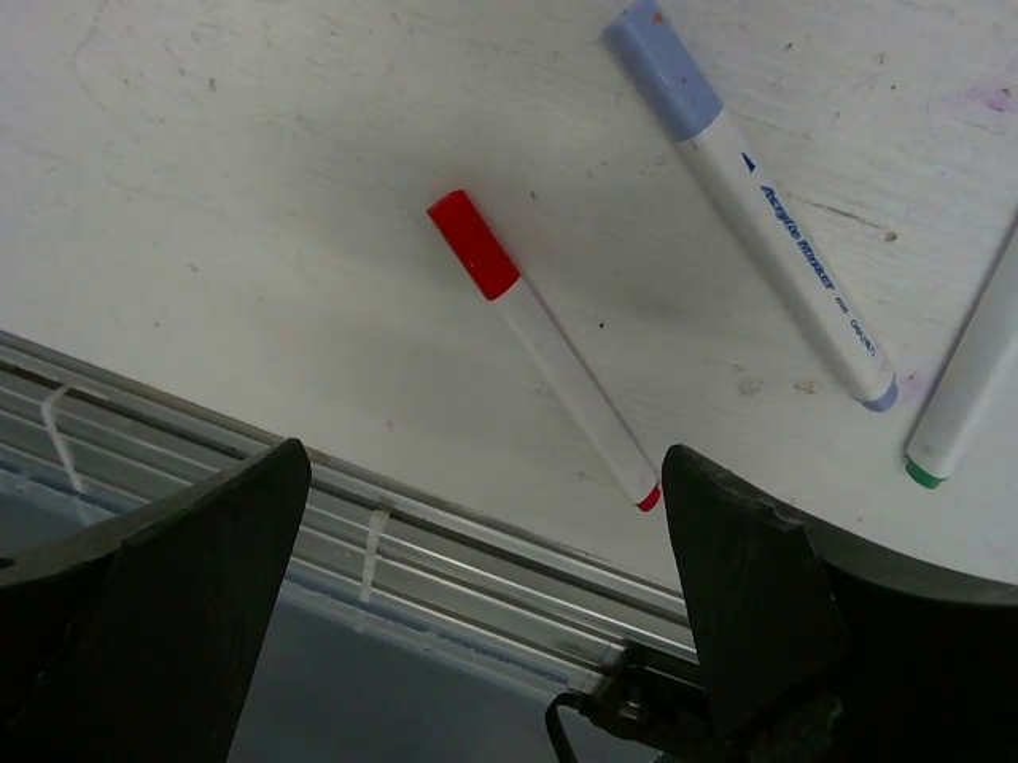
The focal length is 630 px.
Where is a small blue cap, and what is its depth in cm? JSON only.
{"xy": [641, 38], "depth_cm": 13.5}
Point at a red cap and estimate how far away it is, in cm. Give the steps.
Position in the image: (454, 213)
Endpoints: (443, 197), (505, 289)
Span in pixels = sqrt((505 - 443)^2 + (289 - 197)^2) = 111 px
Actual span: about 3.1 cm
Distance from the camera = focal length * actual span / span in pixels = 630 * 3.1 / 111 = 17.6 cm
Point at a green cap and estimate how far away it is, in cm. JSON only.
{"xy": [916, 472], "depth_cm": 18.1}
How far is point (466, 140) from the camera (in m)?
0.165
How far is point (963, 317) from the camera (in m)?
0.158
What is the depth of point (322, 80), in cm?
16.5
